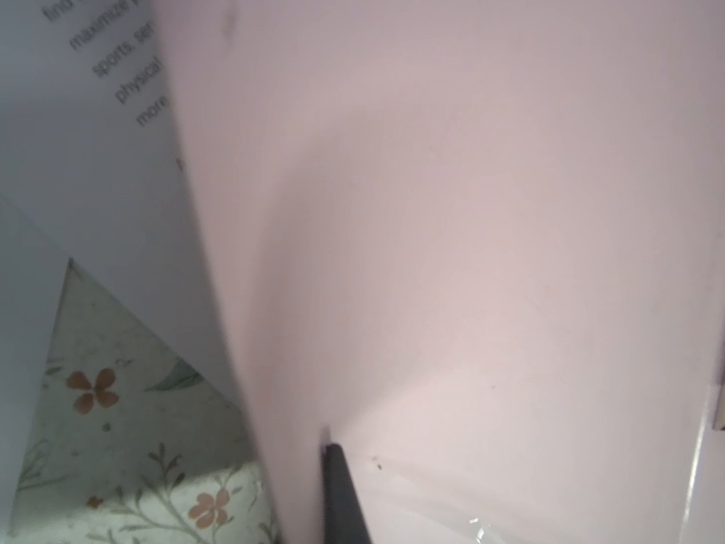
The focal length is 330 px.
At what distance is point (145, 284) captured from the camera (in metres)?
0.081

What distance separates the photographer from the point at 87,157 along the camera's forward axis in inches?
2.83

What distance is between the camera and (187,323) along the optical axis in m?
0.087

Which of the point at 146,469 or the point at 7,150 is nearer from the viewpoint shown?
the point at 7,150

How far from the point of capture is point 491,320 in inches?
4.26

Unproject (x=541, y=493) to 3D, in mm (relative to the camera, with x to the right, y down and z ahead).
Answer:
(63, 75, 129)

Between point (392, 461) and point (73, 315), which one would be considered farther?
point (392, 461)

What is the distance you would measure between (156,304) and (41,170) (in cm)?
3.9

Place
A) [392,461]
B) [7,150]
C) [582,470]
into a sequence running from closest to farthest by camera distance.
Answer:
[7,150], [392,461], [582,470]

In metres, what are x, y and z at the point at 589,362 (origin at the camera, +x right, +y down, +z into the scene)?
(0.079, 0.030, 0.129)

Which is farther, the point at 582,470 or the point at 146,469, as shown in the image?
the point at 582,470

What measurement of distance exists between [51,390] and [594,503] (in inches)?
7.52

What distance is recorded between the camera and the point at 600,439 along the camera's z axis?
0.452ft

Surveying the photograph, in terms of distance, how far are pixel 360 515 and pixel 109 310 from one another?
0.076m

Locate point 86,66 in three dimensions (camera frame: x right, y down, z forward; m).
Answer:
(-0.064, -0.045, 0.069)

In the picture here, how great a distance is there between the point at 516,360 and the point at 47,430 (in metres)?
0.137

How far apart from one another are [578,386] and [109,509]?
0.510 ft

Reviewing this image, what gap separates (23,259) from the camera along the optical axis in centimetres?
6.9

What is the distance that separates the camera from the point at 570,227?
11.4cm

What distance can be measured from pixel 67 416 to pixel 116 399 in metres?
0.012

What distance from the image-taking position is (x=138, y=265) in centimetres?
8.0

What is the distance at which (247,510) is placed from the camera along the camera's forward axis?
0.336ft

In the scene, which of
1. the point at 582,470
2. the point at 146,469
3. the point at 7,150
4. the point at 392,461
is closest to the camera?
the point at 7,150
